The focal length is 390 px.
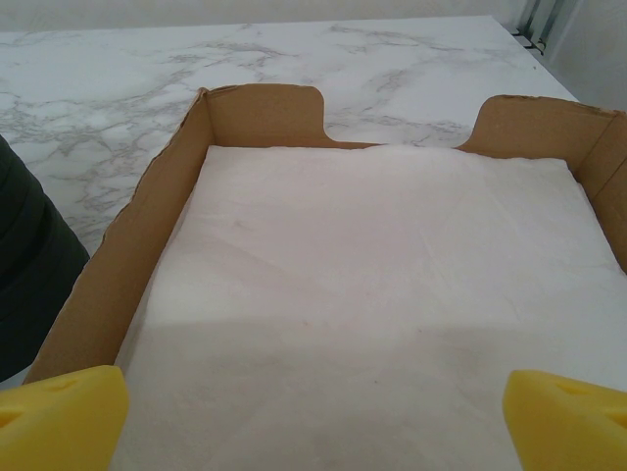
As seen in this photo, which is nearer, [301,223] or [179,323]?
[179,323]

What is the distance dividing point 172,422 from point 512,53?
1.273ft

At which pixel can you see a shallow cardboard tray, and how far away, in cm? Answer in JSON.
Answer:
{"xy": [117, 265], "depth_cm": 13.5}

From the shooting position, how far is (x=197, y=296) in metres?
0.148

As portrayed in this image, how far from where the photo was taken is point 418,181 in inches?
7.63

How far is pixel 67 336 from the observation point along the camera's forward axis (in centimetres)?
11.3

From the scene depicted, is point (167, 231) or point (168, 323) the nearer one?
point (168, 323)

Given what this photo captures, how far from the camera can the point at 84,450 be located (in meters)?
0.079

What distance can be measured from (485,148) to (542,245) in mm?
65

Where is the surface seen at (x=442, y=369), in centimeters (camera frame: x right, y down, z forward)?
(4.5, 4.6, 13.4)

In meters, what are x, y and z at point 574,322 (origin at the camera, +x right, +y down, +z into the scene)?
(0.100, 0.032, 0.147)

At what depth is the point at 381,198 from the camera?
18.7 centimetres

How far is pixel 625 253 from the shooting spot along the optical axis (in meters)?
0.168

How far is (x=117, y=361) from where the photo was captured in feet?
0.435

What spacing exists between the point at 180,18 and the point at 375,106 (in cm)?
23.9

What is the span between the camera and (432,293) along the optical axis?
154 mm

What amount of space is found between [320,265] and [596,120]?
0.155 meters

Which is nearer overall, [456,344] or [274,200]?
[456,344]
